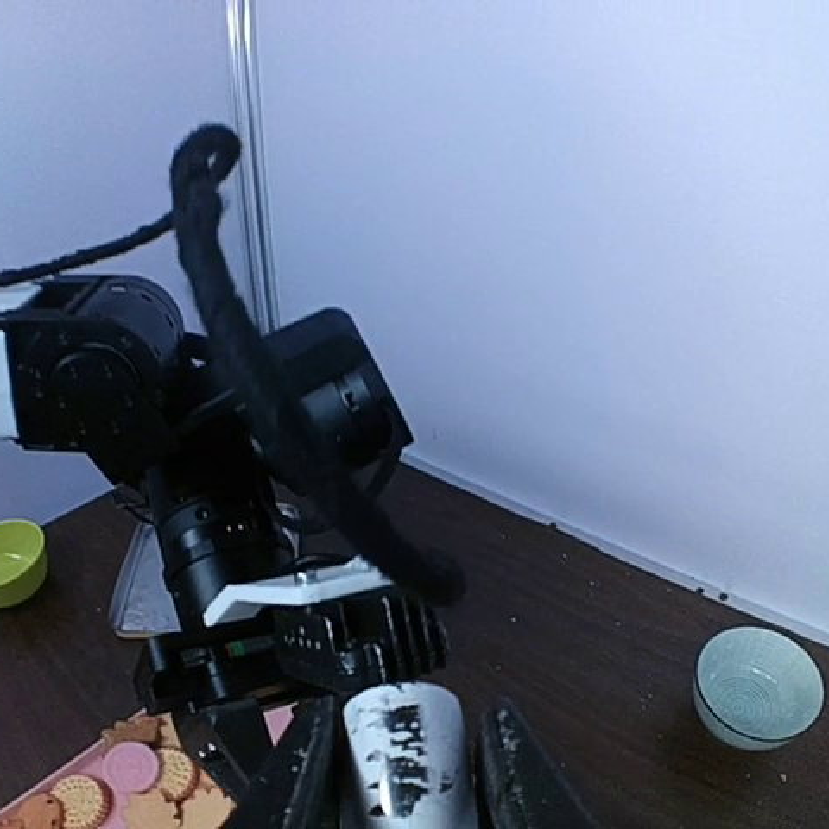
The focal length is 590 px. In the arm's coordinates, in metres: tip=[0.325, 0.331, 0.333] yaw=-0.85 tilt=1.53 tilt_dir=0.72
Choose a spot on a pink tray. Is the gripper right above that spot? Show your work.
Pink tray: pixel (88, 764)
Going straight down, the gripper lands at: (408, 722)
Offset right in the image ≈ -0.256 m
Offset up in the image ≈ 0.139 m, after correcting for the viewing angle (in raw pixels, the point is below the landing spot)
Image right, in the arm's axes = (cos(yaw), sin(yaw)) = (cos(-0.85), sin(-0.85)) = (0.660, -0.751)
Image up, in the arm's axes = (-sin(yaw), cos(yaw)) = (0.751, 0.660)
Move = offset right * image right + offset up * image up = -0.256 * (0.660, -0.751) + 0.139 * (0.751, 0.660) = (-0.065, 0.284) m
Goal = tip + move = (0.325, 0.331) + (-0.065, 0.284) = (0.260, 0.615) m
Distance to move = sqrt((-0.065)^2 + 0.284^2) = 0.291 m
Lined up (within 0.02 m)? 0.291 >= 0.02, so no
